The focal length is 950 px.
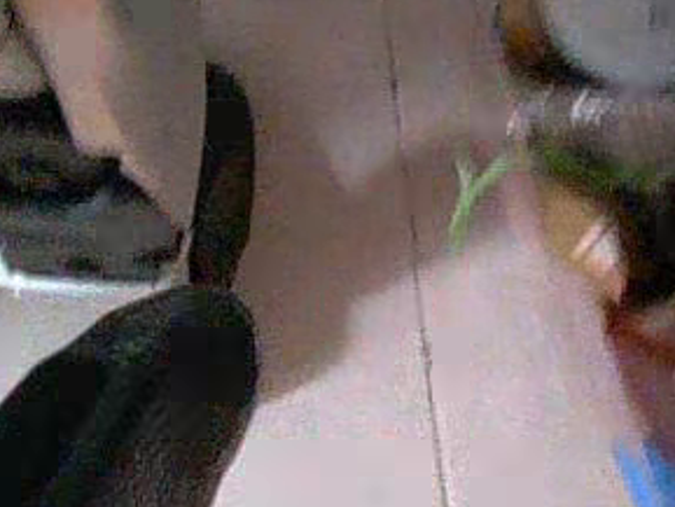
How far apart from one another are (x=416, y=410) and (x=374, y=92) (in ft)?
0.62

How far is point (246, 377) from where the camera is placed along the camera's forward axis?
10.5 centimetres

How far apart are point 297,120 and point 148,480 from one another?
486mm

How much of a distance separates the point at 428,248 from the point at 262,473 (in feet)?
0.53

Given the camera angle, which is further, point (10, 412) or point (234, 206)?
point (234, 206)

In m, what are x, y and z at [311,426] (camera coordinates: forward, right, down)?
(0.562, -0.014, 0.101)

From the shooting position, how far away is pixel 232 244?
0.55 metres

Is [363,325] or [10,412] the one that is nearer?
[10,412]

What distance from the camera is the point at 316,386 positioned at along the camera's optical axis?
1.841 feet

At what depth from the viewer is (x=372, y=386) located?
1.841ft

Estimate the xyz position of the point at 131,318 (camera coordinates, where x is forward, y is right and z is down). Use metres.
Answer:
(0.088, -0.018, 0.006)

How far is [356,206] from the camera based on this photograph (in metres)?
0.56

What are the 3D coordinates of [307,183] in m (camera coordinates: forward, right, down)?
(0.556, -0.016, -0.041)

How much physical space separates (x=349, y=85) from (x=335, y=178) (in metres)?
0.06

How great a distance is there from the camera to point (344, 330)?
0.56m

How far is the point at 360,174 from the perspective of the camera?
556 mm

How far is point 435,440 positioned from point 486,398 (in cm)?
3.9

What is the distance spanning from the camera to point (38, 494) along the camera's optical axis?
0.07 metres

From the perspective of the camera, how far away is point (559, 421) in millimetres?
562

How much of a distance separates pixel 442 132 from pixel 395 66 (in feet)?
0.15
